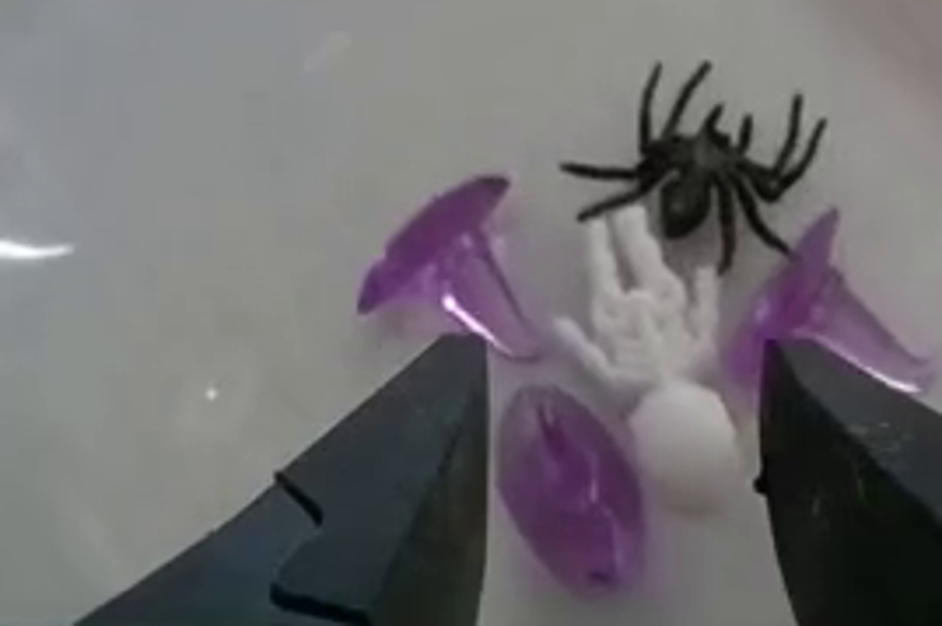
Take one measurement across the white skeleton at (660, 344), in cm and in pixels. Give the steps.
Physical size: about 3.6 cm
Opposite edges: (586, 224), (742, 477)
Size in the image = sqrt((742 - 586)^2 + (477 - 224)^2) = 297 px
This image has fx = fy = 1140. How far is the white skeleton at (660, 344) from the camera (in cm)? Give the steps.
Distance = focal length * physical size / size in the image = 1140 * 3.6 / 297 = 13.8 cm
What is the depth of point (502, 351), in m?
0.139
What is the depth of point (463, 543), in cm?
8.8
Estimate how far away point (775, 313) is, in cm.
13.8
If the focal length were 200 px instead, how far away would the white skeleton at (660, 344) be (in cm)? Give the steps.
Distance = focal length * physical size / size in the image = 200 * 3.6 / 297 = 2.4 cm
